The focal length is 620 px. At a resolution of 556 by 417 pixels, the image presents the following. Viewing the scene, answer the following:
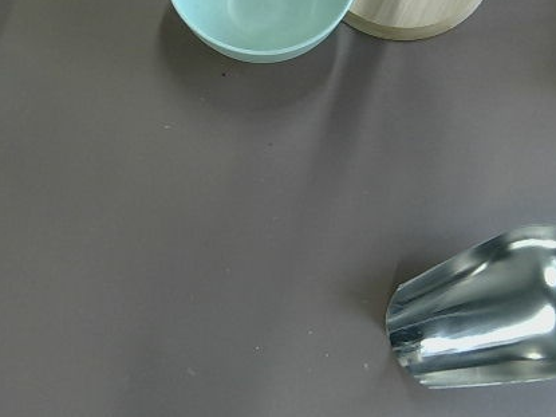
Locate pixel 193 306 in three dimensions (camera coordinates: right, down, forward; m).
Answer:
(-0.058, 0.067, 0.433)

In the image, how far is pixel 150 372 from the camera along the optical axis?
1.394ft

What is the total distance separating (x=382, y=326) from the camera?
1.412ft

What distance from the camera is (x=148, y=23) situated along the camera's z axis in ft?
1.555

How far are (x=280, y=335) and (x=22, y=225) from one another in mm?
198

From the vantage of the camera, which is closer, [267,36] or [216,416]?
[216,416]

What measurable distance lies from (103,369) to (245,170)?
6.56 inches

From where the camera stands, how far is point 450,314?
410 millimetres

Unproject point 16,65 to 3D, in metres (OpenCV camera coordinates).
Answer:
(-0.196, -0.108, 0.468)

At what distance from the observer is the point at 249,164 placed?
1.486 feet

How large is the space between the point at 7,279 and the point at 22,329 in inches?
1.42

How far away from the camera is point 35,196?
1.472ft

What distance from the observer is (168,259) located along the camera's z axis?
440mm

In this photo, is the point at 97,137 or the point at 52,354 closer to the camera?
the point at 52,354

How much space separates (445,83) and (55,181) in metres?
0.297

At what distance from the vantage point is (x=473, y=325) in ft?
1.331

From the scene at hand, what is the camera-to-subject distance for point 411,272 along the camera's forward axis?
43.7 cm

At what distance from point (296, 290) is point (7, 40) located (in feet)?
0.946

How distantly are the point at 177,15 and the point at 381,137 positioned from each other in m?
0.183

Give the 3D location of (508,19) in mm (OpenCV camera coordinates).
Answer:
(180, -148, 474)

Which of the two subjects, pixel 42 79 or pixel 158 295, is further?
pixel 42 79
